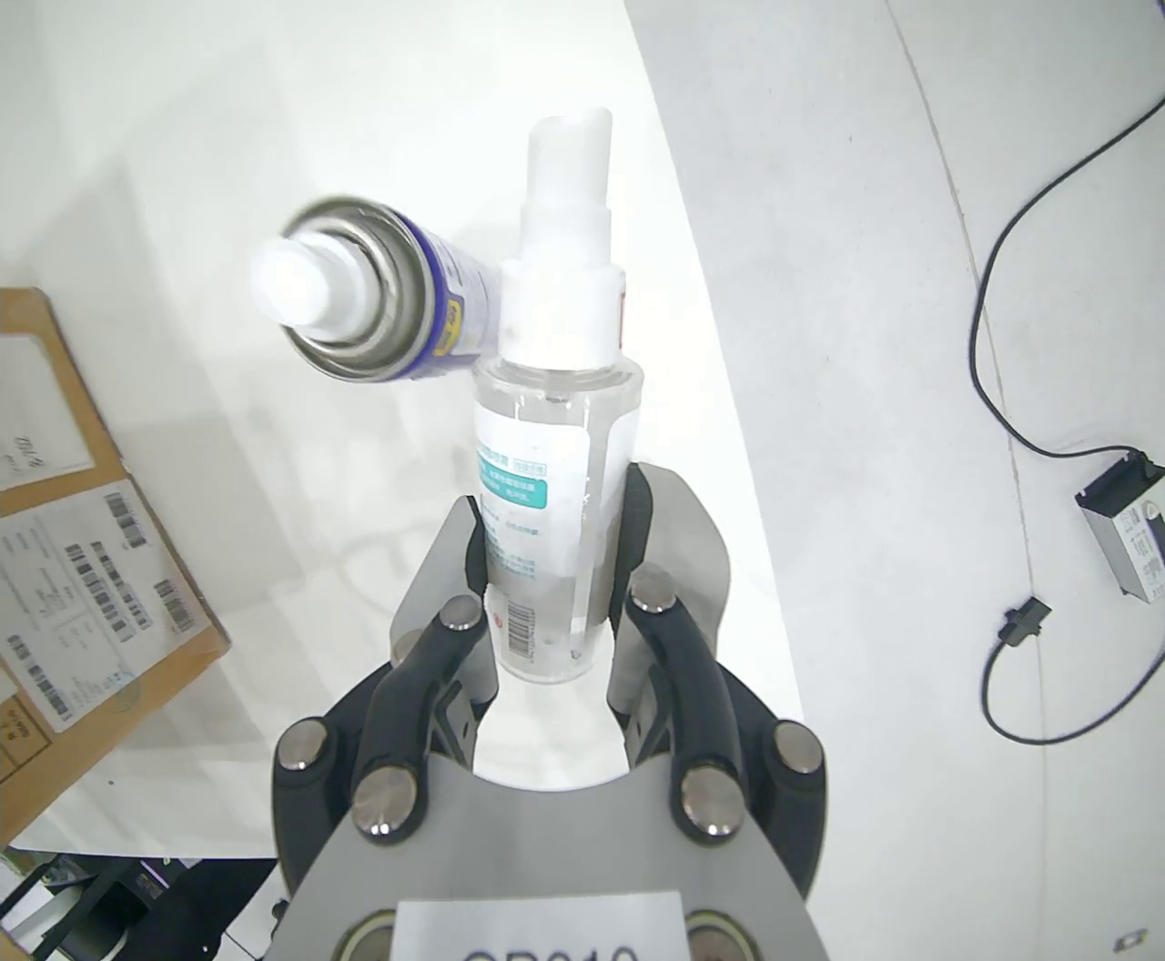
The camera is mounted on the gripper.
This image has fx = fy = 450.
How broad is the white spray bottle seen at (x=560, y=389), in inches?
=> Roughly 1.3 inches
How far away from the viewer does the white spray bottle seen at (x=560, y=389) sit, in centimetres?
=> Roughly 8.5 centimetres
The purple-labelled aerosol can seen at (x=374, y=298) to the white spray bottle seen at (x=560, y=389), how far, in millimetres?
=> Roughly 52 millimetres
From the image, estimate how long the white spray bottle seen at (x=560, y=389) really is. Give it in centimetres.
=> Roughly 12.6 centimetres
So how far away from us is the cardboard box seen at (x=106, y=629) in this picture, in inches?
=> Roughly 8.7 inches
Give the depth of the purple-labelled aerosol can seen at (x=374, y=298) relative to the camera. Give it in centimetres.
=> Roughly 10.2 centimetres
